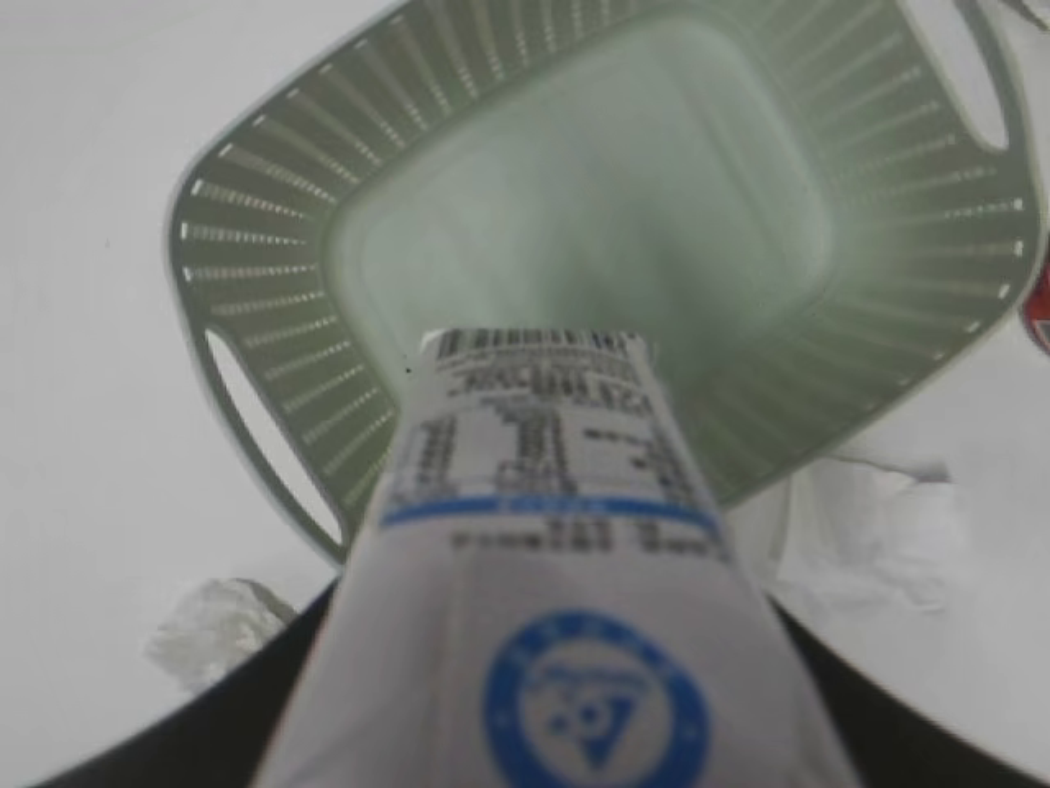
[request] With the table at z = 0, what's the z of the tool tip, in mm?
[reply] 187
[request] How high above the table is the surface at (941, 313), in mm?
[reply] 76
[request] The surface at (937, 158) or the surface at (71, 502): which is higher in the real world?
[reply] surface at (937, 158)
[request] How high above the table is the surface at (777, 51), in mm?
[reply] 20
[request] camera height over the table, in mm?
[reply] 303
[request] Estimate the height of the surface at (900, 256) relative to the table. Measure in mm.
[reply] 43
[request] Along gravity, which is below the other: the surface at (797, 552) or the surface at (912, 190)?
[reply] surface at (797, 552)
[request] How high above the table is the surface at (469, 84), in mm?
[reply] 19
